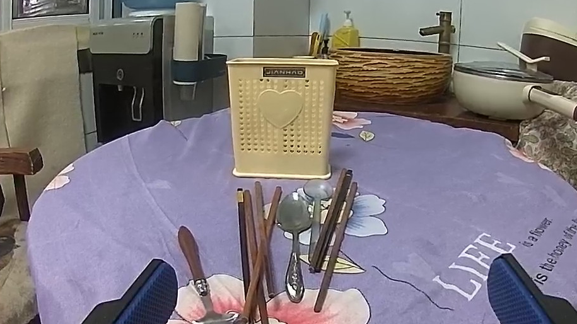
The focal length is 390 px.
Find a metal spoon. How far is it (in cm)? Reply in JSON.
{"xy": [294, 228], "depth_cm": 38.2}
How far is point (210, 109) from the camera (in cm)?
127.7
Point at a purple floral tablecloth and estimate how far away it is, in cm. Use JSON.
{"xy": [460, 228], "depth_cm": 37.7}
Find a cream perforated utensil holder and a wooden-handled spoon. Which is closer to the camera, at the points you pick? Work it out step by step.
Cream perforated utensil holder: at (281, 120), depth: about 49.6 cm
Wooden-handled spoon: at (202, 291), depth: about 27.2 cm
Depths: 27.2 < 49.6
Closer: wooden-handled spoon
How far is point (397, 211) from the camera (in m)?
0.425
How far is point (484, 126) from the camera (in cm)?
92.3
